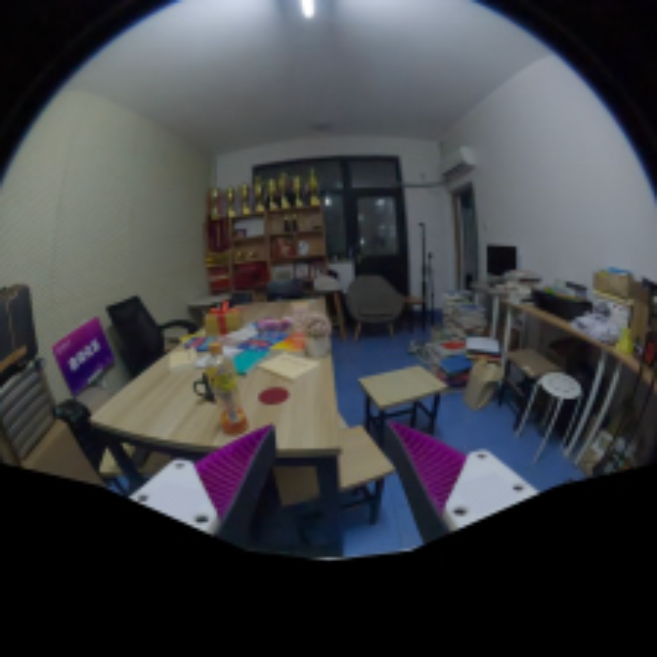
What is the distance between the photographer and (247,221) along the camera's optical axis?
3587mm

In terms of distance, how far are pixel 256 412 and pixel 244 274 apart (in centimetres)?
337.0

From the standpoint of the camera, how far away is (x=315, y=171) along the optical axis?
352.2 centimetres

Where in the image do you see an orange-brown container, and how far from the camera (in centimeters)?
[224, 385], 52.0 centimeters

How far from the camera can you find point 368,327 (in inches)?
154.63

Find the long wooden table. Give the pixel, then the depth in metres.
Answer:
[259, 388], 0.771 metres

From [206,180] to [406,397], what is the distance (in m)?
4.156

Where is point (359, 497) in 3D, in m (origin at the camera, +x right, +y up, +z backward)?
(0.151, -0.841, -1.063)

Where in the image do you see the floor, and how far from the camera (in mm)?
[441, 429], 1528 mm

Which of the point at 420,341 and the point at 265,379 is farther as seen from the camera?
the point at 420,341

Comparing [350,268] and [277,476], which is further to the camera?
[350,268]

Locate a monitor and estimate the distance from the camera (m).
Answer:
(503,262), 2.232 m

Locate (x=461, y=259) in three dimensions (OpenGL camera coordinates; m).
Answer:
(2.170, 1.106, -3.684)

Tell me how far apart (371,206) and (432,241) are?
3.757 feet

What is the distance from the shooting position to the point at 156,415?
60.0cm

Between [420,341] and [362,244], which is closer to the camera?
[420,341]

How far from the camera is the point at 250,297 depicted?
3.328 metres

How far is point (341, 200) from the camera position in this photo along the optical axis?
143.56 inches

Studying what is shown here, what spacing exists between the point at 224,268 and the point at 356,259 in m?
2.065

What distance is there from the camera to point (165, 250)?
2.496 metres

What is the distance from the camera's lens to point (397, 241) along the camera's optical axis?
3810mm
